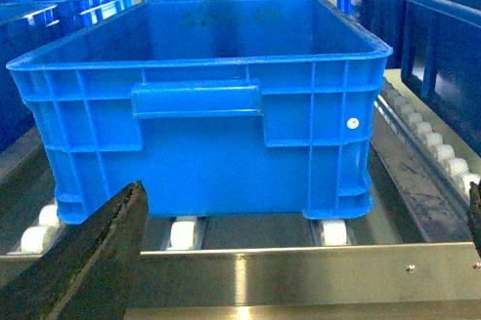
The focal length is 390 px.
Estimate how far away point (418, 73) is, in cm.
67.8
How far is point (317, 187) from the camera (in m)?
0.368
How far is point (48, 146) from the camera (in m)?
0.355
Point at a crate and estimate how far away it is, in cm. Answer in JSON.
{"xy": [234, 106], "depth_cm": 31.4}
